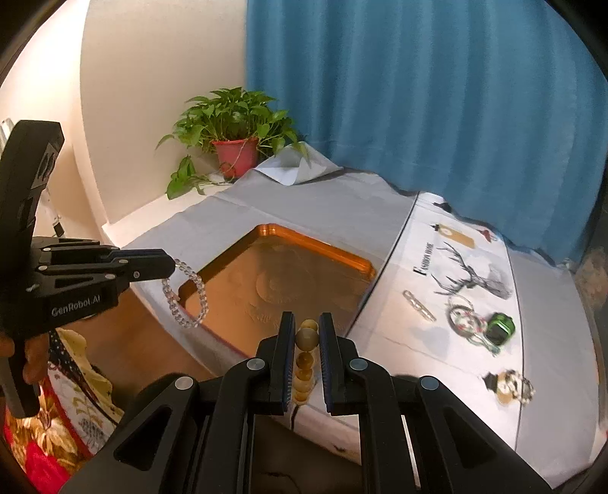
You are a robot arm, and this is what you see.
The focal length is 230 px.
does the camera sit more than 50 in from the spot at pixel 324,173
No.

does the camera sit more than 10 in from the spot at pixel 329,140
Yes.

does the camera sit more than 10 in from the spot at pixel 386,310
Yes.

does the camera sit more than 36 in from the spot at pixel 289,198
No.

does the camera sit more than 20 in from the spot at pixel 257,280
No.

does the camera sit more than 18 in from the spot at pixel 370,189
Yes.

